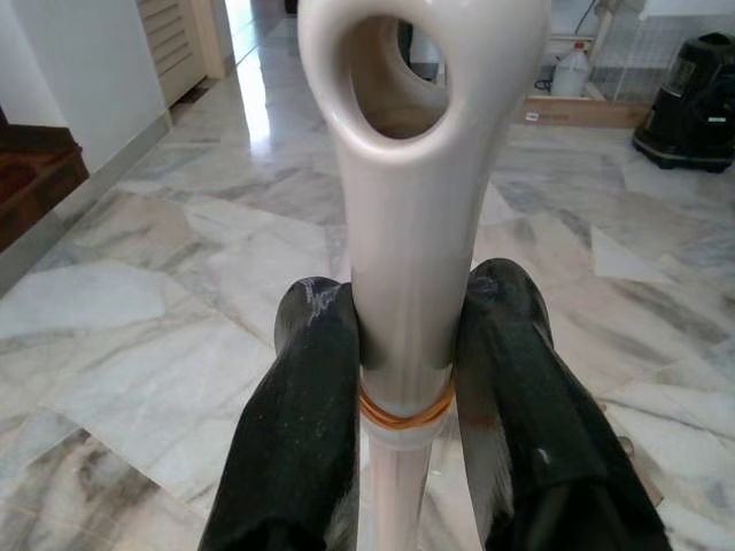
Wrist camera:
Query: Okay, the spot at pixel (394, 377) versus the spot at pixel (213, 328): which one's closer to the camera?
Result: the spot at pixel (394, 377)
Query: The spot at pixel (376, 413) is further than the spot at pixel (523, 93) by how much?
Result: 1.2 inches
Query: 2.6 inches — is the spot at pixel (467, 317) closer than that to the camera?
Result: no
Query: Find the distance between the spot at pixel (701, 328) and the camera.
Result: 44.4 inches
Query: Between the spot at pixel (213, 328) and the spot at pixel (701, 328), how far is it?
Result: 46.4 inches
